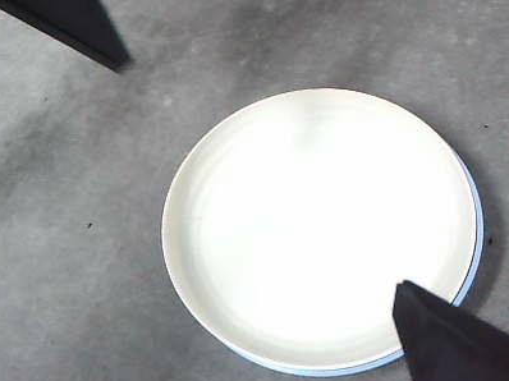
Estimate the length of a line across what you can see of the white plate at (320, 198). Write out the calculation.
True size ≈ 19.8 cm
Edges: (209, 331), (430, 129)
Size in the image = √((430 - 209)² + (331 - 129)²) = 299 px
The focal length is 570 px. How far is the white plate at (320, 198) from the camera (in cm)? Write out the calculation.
Depth = focal length × true size / size in the image = 570 × 19.8 / 299 = 37.7 cm
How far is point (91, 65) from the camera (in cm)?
60.6
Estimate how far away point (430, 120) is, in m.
0.422
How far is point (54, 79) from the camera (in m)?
0.618
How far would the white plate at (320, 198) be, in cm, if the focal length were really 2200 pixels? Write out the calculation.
Depth = focal length × true size / size in the image = 2200 × 19.8 / 299 = 145.7 cm
